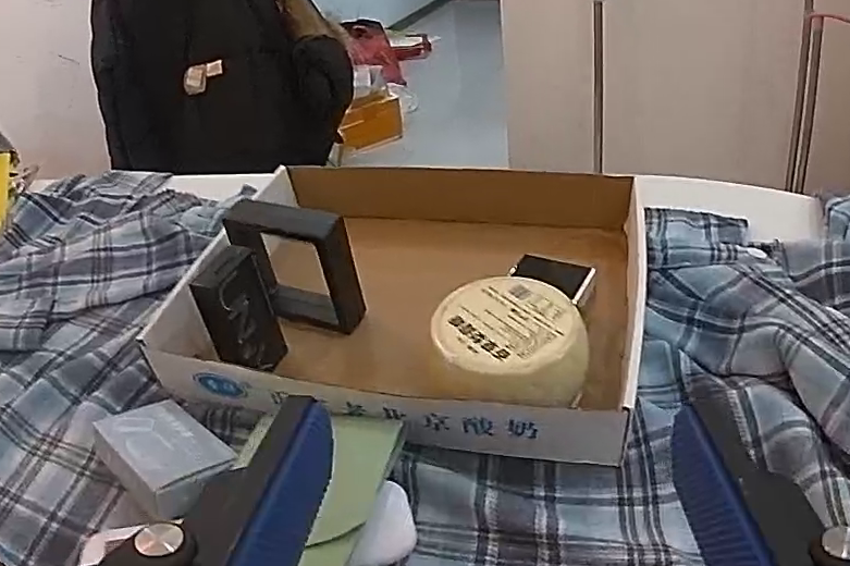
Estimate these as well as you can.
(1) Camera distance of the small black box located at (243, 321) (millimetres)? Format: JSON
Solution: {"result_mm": 311}
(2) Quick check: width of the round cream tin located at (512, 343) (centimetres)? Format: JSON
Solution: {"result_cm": 6.8}
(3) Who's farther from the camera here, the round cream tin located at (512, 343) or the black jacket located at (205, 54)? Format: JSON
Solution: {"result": "black jacket"}
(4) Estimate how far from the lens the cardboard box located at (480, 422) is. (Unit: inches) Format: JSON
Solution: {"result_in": 10.7}
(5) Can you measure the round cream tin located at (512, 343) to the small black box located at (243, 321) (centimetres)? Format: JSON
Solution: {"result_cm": 13.4}
